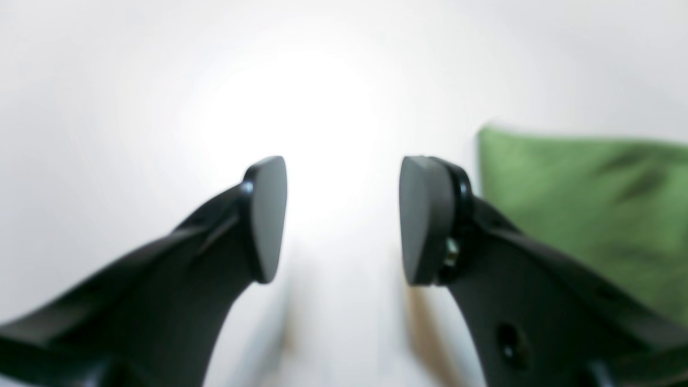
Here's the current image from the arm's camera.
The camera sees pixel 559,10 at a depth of 0.23m.
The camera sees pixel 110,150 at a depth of 0.18m.
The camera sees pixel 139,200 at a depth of 0.17m.
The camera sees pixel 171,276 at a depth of 0.06m.
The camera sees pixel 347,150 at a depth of 0.18m.
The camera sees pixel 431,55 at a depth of 0.21m.
